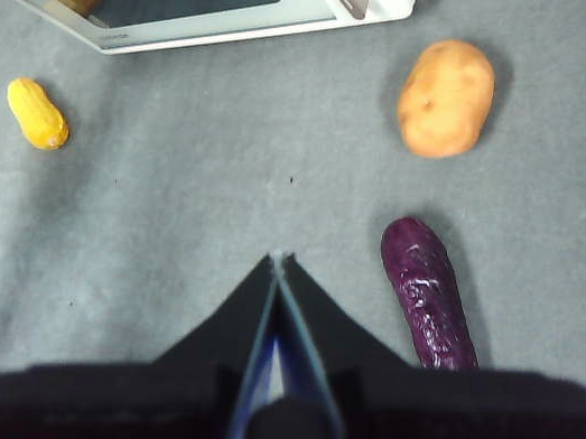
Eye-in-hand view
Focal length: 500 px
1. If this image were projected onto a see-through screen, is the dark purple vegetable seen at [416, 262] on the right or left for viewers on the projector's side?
right
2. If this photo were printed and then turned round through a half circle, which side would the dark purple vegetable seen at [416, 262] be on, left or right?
left
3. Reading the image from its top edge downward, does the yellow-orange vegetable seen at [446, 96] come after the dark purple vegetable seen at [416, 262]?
no
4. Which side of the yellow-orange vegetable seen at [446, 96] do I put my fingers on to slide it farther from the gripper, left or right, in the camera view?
left
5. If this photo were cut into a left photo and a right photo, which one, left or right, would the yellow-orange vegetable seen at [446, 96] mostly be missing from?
left
